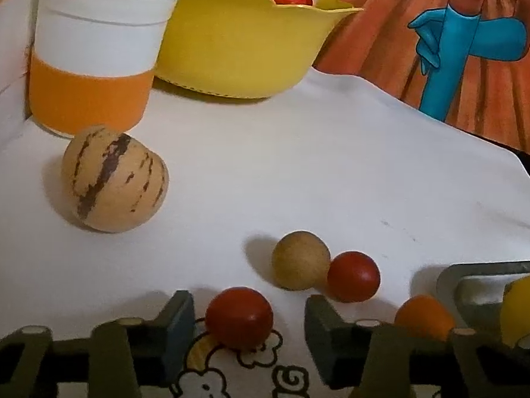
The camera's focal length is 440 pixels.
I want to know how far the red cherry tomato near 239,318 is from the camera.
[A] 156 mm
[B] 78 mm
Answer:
[A] 156 mm
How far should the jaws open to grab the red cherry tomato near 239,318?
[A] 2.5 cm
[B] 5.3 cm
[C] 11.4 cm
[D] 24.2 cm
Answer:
[A] 2.5 cm
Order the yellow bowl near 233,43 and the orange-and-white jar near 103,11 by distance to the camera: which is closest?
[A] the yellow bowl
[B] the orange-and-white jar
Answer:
[B] the orange-and-white jar
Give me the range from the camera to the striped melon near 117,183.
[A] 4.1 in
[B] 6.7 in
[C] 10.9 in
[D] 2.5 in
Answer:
[B] 6.7 in
